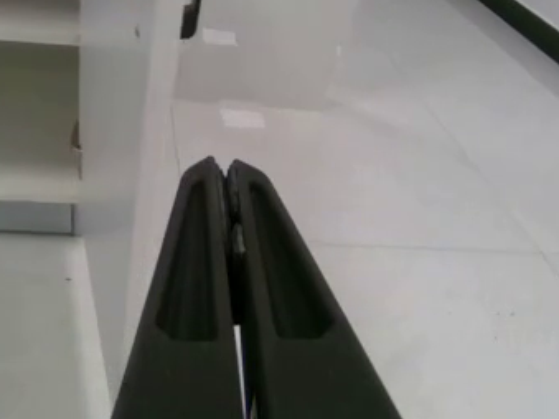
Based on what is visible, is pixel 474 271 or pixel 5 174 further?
pixel 474 271

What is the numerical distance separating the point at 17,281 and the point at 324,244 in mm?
572

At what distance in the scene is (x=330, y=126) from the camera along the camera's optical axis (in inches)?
54.73

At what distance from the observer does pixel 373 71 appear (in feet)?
5.415

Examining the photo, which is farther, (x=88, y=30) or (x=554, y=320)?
(x=554, y=320)

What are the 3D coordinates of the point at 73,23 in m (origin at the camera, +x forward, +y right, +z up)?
(0.699, -0.284, 0.257)

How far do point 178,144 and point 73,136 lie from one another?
1.034 ft

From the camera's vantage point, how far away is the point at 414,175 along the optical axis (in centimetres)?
131.7

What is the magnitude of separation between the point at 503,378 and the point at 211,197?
969 mm

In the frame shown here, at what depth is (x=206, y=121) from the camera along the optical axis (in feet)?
4.238

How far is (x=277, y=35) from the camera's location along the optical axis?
4.497ft

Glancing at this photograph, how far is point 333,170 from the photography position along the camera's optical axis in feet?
4.128

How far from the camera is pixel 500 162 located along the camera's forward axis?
4.722 ft

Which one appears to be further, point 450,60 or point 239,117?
point 450,60

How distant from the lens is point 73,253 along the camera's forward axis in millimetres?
904

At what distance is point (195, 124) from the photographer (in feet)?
4.168

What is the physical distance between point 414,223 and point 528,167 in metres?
0.445

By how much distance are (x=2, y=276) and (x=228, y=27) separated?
81.4 centimetres

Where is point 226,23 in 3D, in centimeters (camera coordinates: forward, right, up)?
(130.9, -13.2, 45.7)

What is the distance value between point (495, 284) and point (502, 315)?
0.243 ft

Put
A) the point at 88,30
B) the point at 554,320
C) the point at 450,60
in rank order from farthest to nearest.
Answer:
the point at 450,60 → the point at 554,320 → the point at 88,30

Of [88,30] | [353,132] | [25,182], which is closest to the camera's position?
[88,30]

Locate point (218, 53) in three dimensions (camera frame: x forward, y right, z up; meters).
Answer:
(1.355, -0.157, 0.397)
